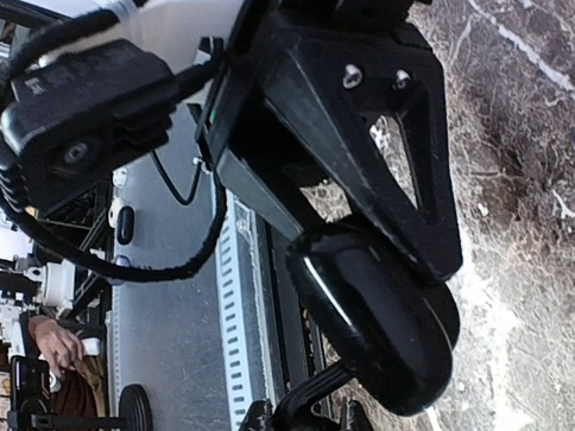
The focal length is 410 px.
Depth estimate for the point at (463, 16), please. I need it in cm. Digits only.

23.0

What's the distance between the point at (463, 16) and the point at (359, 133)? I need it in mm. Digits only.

192

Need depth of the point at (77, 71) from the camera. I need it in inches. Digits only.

3.6

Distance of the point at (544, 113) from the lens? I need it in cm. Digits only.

18.1

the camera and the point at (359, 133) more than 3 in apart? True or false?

True.

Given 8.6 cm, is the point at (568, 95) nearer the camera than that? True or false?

False.

